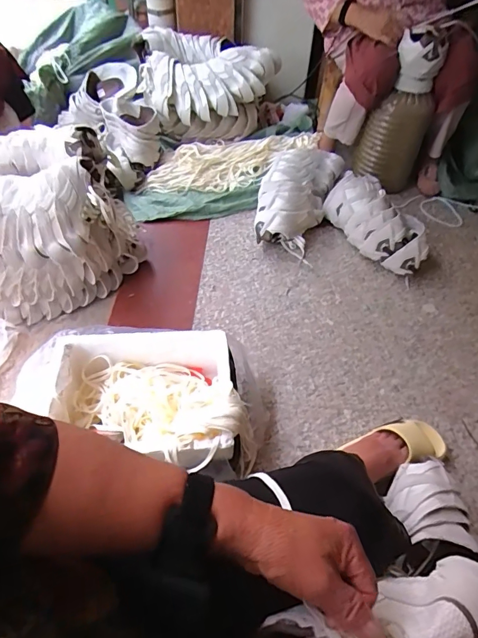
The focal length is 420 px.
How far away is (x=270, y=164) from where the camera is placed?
1378 mm

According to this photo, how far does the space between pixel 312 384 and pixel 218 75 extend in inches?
41.29

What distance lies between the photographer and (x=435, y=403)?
0.95m

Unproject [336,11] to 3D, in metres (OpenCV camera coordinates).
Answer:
(0.269, -0.854, 1.166)

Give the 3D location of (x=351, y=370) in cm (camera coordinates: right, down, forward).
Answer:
(27.0, 12.2, 100.5)

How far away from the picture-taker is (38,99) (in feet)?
5.51

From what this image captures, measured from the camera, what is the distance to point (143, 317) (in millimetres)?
1108

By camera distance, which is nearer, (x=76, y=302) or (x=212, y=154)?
(x=76, y=302)

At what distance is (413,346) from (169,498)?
0.89 m

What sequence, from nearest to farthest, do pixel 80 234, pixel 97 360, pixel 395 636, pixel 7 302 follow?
1. pixel 395 636
2. pixel 97 360
3. pixel 80 234
4. pixel 7 302

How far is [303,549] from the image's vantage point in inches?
11.49

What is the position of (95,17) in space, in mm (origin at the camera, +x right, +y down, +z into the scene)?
(-630, -1323, 1842)

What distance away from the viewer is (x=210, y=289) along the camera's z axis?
1.15 m

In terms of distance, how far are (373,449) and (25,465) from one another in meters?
0.68

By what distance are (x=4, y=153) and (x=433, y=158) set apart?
1.27m

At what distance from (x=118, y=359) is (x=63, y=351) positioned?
0.11 metres

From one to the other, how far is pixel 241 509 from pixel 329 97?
4.701 ft

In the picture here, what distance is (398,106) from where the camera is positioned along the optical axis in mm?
1200

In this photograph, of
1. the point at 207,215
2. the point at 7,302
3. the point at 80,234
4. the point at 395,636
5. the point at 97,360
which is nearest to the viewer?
the point at 395,636

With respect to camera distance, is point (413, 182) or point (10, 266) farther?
point (413, 182)

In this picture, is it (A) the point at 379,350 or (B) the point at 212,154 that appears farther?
(B) the point at 212,154

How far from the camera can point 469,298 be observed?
114.9 centimetres

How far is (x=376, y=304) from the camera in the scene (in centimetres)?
112.9
